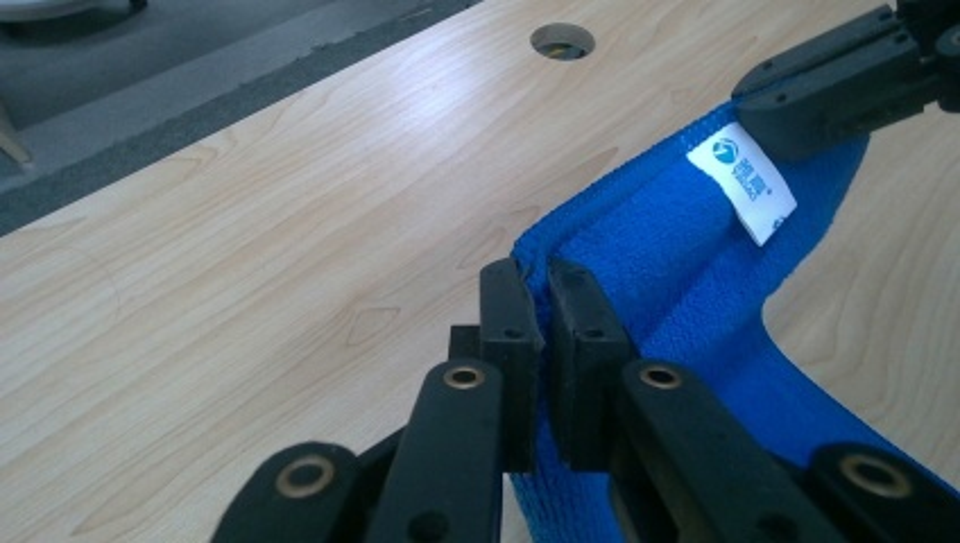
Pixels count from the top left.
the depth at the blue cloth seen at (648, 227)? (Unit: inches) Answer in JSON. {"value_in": 4.4}
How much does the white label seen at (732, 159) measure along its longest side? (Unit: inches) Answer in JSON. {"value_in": 1.3}
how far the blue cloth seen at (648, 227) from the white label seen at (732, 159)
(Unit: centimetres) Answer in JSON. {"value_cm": 5.2}
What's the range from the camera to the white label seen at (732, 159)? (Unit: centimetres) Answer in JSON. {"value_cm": 14.2}
